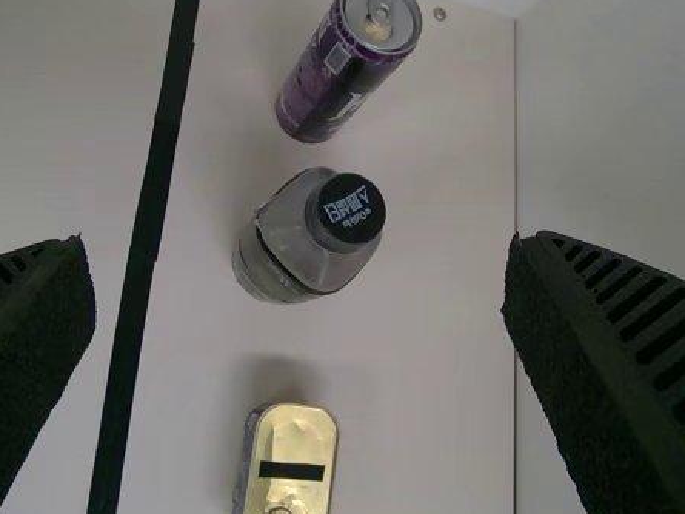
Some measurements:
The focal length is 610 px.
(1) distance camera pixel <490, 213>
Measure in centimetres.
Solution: Looks like 53.8 centimetres.
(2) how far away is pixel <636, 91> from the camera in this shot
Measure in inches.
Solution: That's 17.1 inches.
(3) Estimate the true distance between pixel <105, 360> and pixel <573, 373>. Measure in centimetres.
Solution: I'd say 38.0 centimetres.
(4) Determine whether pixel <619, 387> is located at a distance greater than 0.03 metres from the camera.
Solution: Yes.
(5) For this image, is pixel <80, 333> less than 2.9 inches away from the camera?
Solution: No.
